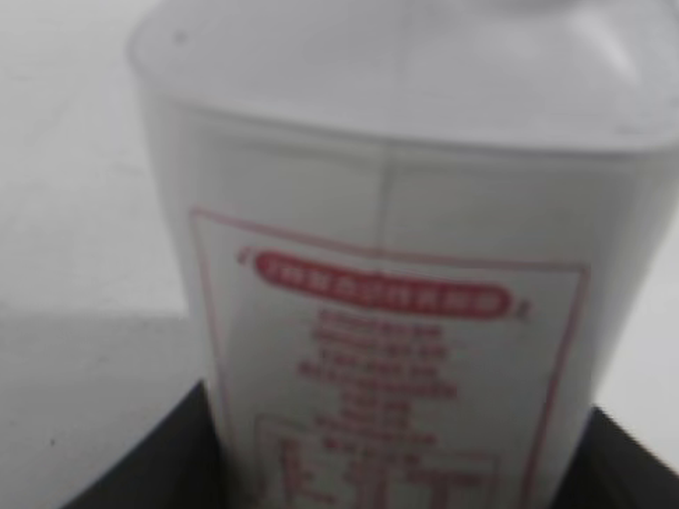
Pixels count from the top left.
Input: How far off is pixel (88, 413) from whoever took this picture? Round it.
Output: 14 centimeters
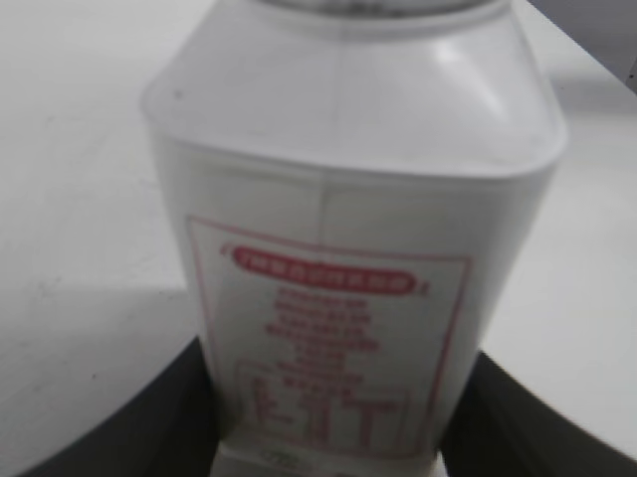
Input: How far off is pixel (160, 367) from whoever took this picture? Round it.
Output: 13 centimeters
